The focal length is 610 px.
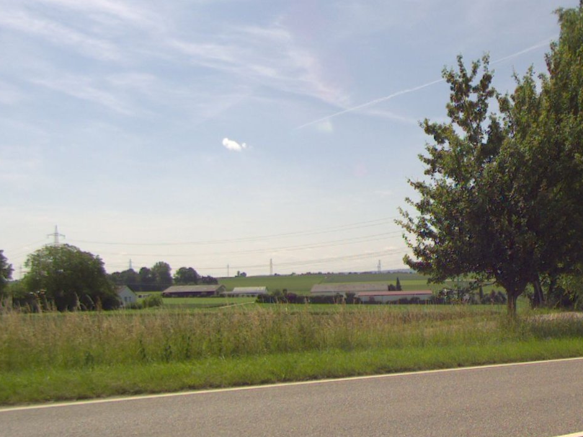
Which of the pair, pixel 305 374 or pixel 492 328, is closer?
pixel 305 374

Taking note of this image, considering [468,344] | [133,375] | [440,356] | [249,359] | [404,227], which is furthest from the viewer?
[404,227]

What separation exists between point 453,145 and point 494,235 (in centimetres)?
254

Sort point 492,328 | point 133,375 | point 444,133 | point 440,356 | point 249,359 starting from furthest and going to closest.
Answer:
point 444,133 → point 492,328 → point 440,356 → point 249,359 → point 133,375

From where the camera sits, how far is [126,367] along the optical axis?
28.3 feet

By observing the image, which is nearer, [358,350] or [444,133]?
[358,350]

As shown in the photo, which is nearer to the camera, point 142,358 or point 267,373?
point 267,373

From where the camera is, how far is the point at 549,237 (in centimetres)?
1666

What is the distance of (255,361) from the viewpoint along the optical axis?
9.01 metres

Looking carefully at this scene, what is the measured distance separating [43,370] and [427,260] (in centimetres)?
1154

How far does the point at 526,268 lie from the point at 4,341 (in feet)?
39.2

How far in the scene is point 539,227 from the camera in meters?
15.4

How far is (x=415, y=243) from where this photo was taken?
57.2 ft

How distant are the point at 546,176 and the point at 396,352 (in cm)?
849

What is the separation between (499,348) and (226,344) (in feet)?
15.7

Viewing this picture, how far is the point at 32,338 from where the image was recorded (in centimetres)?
991

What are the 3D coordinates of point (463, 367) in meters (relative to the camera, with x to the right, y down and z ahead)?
(2.68, 2.23, 9.13)

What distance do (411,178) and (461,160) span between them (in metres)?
2.34

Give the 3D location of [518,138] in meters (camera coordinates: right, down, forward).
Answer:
(6.24, -2.15, 16.25)

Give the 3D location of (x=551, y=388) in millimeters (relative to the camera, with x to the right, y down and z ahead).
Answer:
(3323, 2090, 7301)

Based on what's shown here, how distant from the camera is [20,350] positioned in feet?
31.8

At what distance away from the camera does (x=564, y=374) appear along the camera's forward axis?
831 cm

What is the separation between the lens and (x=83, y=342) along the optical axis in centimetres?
996
